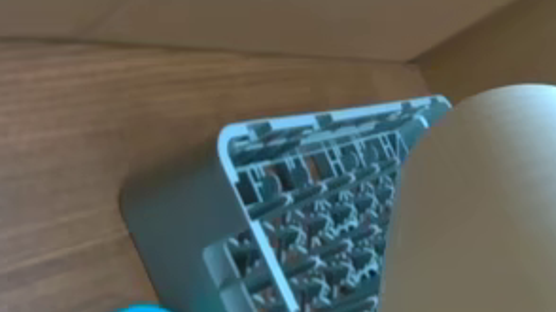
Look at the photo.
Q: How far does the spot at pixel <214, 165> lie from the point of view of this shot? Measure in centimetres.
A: 42.6 centimetres.
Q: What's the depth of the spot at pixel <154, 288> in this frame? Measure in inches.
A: 18.5 inches.
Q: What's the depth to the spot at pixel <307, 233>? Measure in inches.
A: 23.6 inches.
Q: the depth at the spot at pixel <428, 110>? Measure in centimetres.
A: 79.4 centimetres.
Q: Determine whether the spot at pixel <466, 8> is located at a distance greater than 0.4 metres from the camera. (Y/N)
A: Y.
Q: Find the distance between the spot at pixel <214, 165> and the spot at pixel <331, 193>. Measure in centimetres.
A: 24.3 centimetres.
